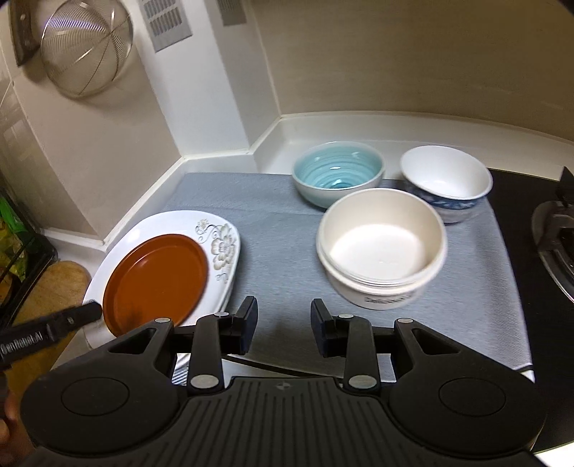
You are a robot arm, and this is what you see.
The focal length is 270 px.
Check which of the blue bowl at <337, 172> and the brown plate at <156, 278> is farther from the camera. the blue bowl
For this image, determine the depth of the white flower plate at <222, 248>. 11.6 inches
what is distance between the blue bowl at <337, 172> and the gray mat at <280, 230> 4.6 inches
How far into the scene is the cream bowl at <382, 248>, counting from the camera? 11.0 inches
From where the camera is, is the white-and-blue bowl at <447, 180> the more distant one compared to point <300, 350>? Return a boolean. true
